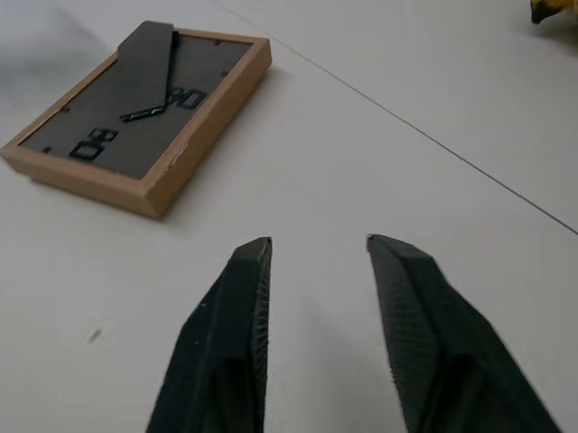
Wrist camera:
[request] is the surface at (209, 121) behind the surface at (137, 76) depth-wise
[reply] no
[request] Depth comparison between the surface at (303, 72) and the surface at (425, 336): which is farther?
[reply] the surface at (303, 72)
[request] The surface at (244, 247) is how far from the camera (centimetres)?
[reply] approx. 8.5 centimeters
[request] Which object, the surface at (176, 372) or the surface at (219, 89), has more distance to the camera?
[reply] the surface at (219, 89)
[request] What is the direct line distance between the surface at (219, 89) and the surface at (176, 372) (centimetres)?
[reply] approx. 19.1 centimeters
[request] Estimate the distance that separates the surface at (303, 72) and the surface at (244, 247). Give it in centimetres.
[reply] approx. 19.4 centimeters
[request] Checking: how far is the surface at (137, 76) from the surface at (425, 336) (centimetres)?
[reply] approx. 24.6 centimeters
